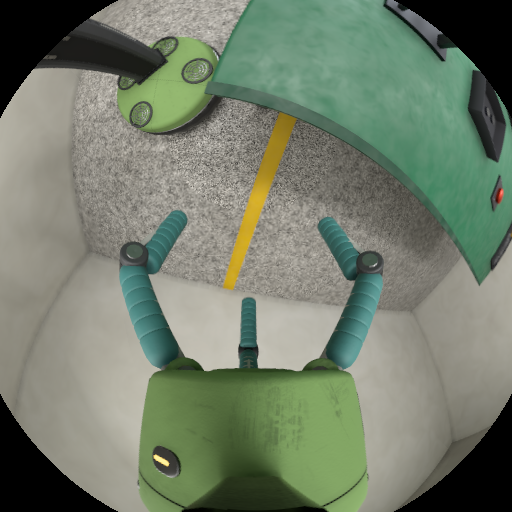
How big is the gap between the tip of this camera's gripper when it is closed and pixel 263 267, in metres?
1.316

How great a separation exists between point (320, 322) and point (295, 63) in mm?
1858

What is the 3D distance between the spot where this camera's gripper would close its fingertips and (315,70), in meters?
0.270

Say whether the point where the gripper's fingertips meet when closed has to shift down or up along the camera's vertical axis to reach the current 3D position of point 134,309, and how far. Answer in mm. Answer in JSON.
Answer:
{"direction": "down", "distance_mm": 21}

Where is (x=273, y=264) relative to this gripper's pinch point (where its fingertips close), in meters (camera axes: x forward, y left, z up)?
(1.292, -0.146, -0.071)

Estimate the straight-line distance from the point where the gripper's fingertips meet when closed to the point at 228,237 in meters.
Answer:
1.141

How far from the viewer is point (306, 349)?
4.389 ft

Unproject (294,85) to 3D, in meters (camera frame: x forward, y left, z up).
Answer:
(0.154, -0.053, 0.233)

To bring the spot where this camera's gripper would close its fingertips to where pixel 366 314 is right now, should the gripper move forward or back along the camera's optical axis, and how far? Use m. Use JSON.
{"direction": "back", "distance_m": 0.074}

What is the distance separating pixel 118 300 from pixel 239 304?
1.071 m

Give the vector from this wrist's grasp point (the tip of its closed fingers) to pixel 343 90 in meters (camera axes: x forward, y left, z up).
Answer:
(0.019, -0.130, 0.239)

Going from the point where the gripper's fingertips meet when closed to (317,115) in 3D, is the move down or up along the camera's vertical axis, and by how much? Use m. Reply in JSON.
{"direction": "up", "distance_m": 0.196}

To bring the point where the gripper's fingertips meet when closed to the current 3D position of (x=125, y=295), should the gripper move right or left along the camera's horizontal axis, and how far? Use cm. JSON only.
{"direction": "left", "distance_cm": 4.8}

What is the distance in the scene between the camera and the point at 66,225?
2.821 feet

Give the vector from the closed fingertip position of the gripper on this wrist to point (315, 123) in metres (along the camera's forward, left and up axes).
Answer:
(0.059, -0.088, 0.186)

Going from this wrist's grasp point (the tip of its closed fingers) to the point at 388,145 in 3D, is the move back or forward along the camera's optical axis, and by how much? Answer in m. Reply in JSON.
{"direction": "forward", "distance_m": 0.065}

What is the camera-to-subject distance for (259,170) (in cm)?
93.6

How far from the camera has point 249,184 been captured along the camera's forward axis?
1001mm

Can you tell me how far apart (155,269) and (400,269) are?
2.240 meters

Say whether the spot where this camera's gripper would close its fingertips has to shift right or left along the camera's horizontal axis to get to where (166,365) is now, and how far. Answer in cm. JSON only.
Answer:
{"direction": "left", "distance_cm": 2.7}
